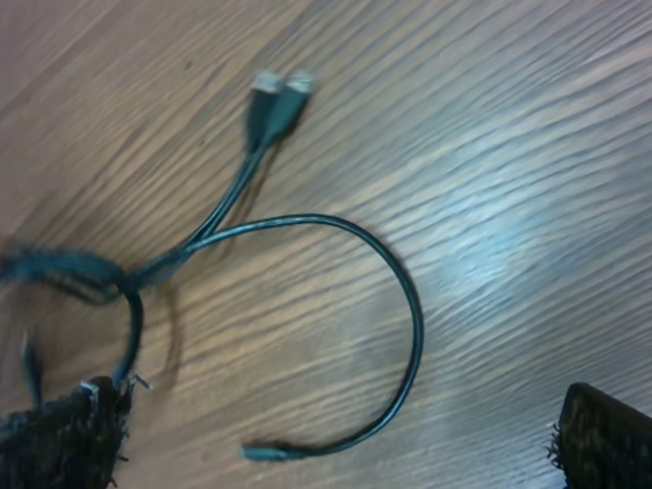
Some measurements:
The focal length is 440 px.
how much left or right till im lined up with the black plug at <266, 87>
Approximately 51 mm left.

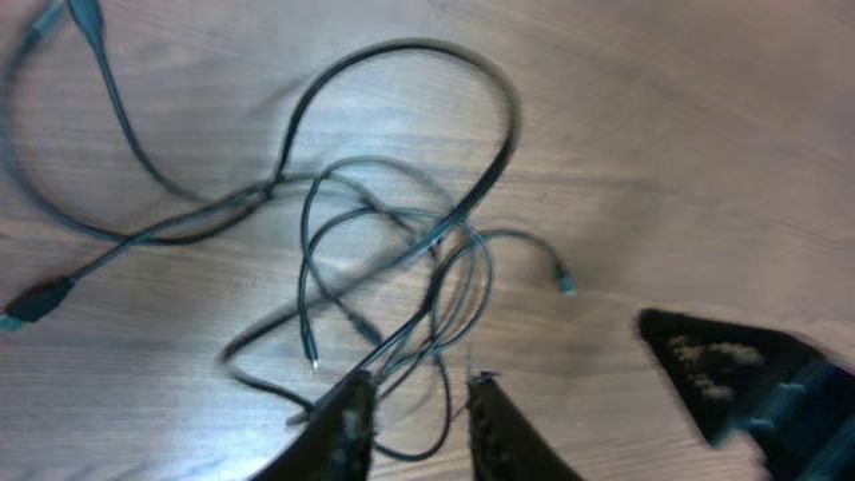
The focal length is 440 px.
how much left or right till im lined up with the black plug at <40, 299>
Approximately 239 mm left.

